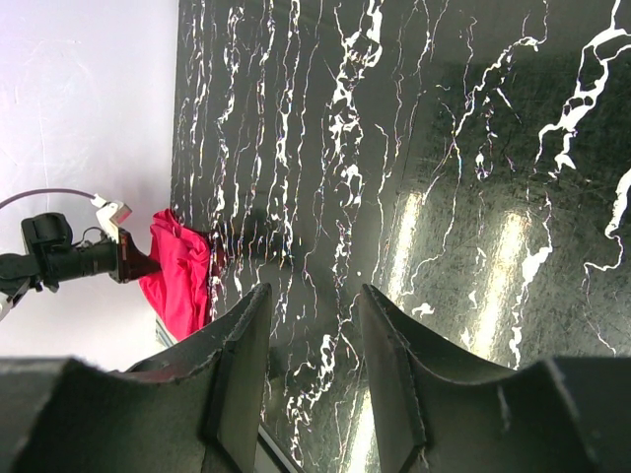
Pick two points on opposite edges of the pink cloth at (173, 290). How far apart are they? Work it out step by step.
Real size: about 22.3 cm
Opposite edges: (173, 335), (175, 220)
Apparent size = sqrt((175 - 173)^2 + (335 - 220)^2) = 115 px
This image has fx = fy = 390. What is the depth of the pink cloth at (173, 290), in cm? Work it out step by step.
Depth = focal length * real size / apparent size = 390 * 22.3 / 115 = 75.6 cm
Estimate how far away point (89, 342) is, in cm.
87.2
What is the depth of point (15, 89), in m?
0.654
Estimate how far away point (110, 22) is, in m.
0.703
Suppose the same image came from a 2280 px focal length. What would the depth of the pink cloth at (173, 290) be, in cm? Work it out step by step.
Depth = focal length * real size / apparent size = 2280 * 22.3 / 115 = 442.1 cm
